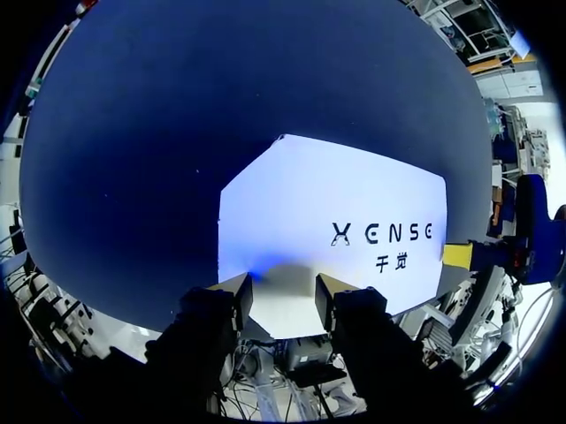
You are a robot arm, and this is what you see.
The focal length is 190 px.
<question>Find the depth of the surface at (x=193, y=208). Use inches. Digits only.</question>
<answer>5.6</answer>
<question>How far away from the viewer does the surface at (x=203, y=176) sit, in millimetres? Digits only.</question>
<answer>142</answer>
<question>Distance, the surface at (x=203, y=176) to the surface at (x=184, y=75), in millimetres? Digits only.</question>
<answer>103</answer>
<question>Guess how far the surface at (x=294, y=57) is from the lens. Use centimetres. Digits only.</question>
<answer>14.3</answer>
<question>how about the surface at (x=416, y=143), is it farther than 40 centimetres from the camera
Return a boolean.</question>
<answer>false</answer>
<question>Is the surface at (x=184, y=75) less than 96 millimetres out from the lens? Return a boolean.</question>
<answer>false</answer>
